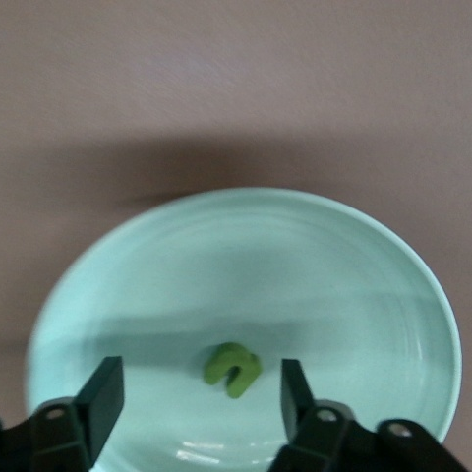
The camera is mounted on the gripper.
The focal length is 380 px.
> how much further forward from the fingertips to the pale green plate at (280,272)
0.9 inches.
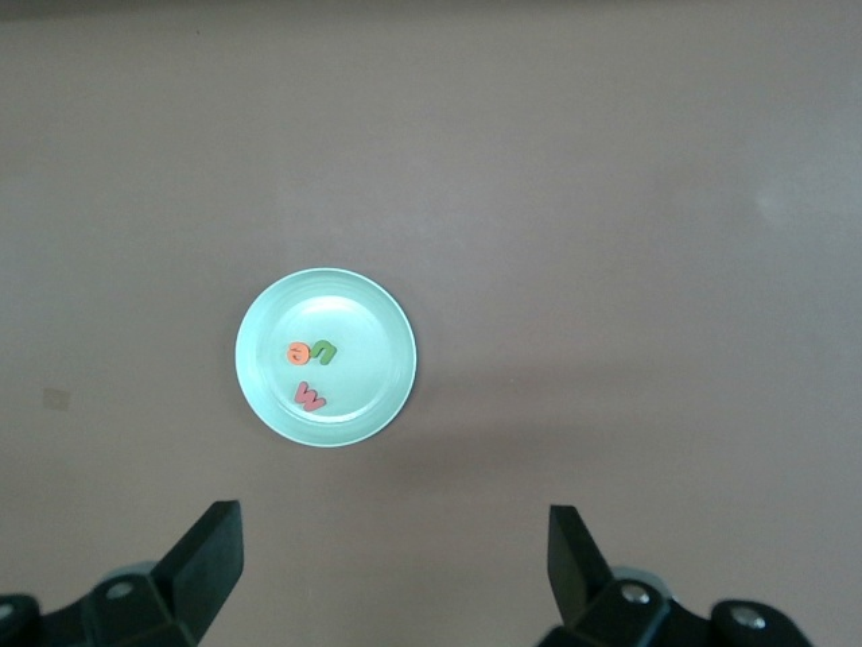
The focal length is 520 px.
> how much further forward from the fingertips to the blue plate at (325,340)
16.9 inches.
